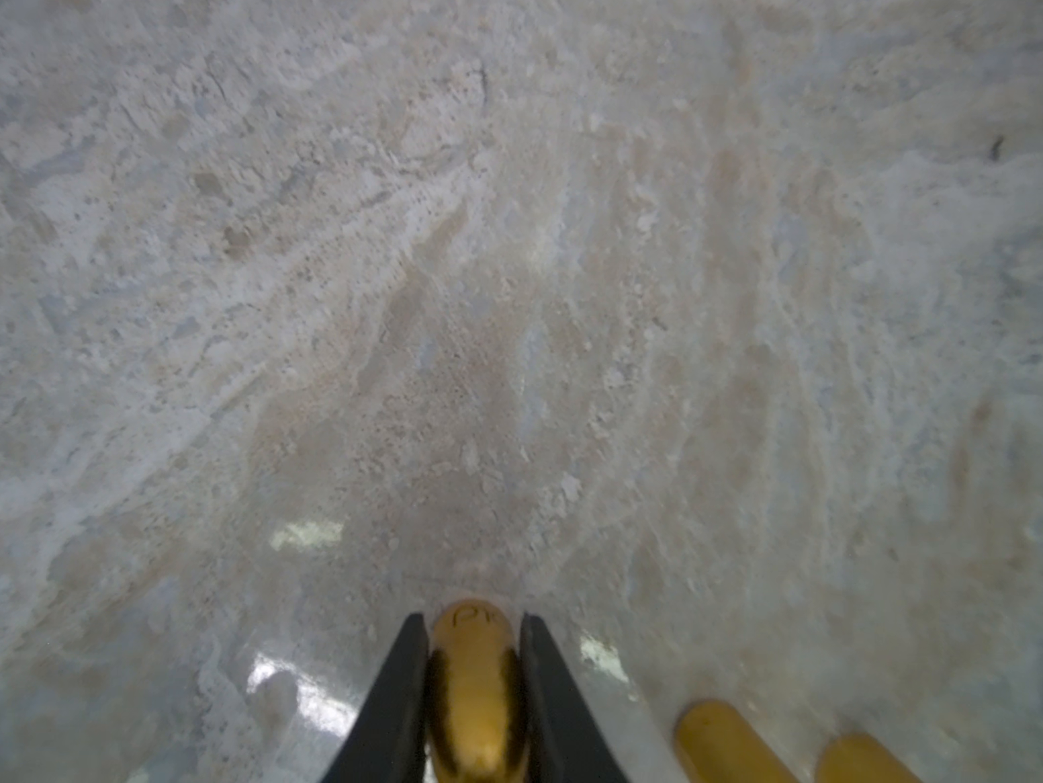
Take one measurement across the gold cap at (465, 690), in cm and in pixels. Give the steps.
True size ≈ 1.6 cm
Edge pixels: (428, 690), (520, 690)
Size in the image = 520 - 428 = 92 px
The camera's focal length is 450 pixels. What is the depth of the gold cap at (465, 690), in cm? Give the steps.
Distance = focal length · true size / size in the image = 450 · 1.6 / 92 = 7.8 cm
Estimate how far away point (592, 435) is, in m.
0.105
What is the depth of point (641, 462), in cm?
10.6
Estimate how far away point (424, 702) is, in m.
0.080
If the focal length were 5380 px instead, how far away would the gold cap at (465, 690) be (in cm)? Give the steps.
Distance = focal length · true size / size in the image = 5380 · 1.6 / 92 = 93.6 cm
